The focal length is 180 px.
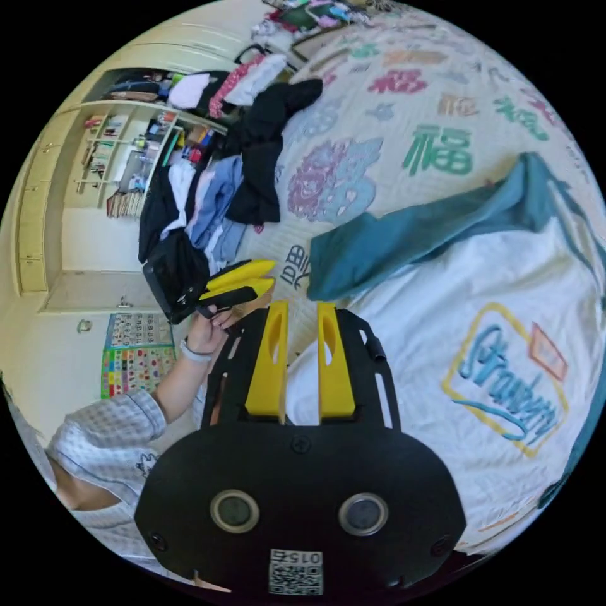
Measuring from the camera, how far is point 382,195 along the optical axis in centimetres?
21.6

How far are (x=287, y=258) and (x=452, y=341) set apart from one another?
12.24 inches

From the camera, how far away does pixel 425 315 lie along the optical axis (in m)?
0.179

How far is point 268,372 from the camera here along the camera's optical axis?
0.073m

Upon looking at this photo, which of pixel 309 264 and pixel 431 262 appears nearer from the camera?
pixel 431 262

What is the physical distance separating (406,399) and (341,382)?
198 mm

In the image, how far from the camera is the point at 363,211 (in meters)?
0.238

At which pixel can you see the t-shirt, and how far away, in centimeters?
[441, 329], 16.7 centimeters

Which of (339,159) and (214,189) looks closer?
(339,159)

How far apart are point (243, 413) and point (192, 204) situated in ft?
1.692

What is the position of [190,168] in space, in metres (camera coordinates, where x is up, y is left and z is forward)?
(0.385, 0.319, 0.335)

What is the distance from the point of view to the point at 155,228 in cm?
33.5

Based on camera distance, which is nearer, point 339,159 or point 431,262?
point 431,262

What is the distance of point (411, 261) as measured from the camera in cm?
17.2

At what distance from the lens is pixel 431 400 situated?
0.175 m

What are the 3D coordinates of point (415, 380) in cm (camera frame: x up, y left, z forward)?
(-9.2, -13.9, 19.1)

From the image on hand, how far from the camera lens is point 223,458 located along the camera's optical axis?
38 mm

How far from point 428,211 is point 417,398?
0.236 m
